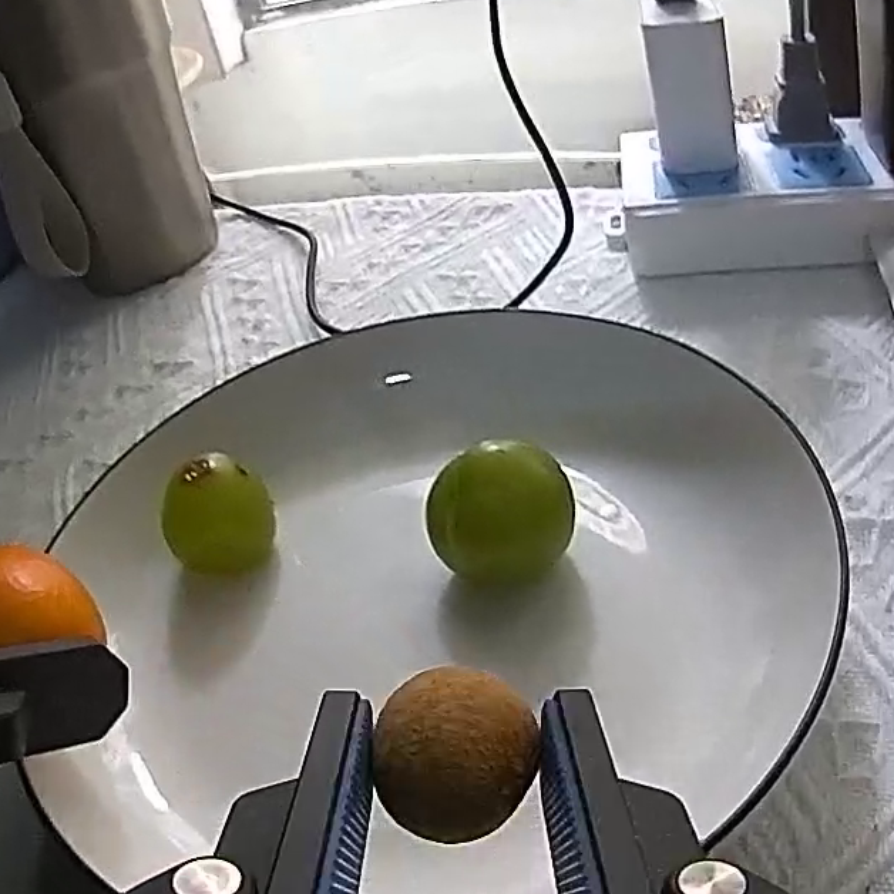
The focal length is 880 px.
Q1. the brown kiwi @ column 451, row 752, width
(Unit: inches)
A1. 0.9 in

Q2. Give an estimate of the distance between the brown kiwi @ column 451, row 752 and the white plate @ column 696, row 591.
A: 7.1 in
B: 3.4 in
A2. B

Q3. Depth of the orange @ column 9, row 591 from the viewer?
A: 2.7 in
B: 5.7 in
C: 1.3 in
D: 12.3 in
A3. B

